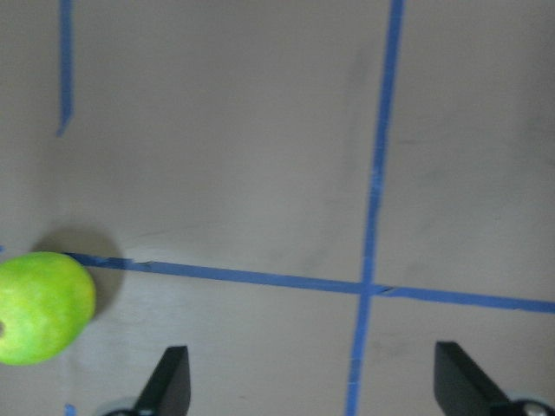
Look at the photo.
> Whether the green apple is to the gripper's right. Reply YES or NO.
NO
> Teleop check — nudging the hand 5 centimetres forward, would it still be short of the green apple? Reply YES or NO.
YES
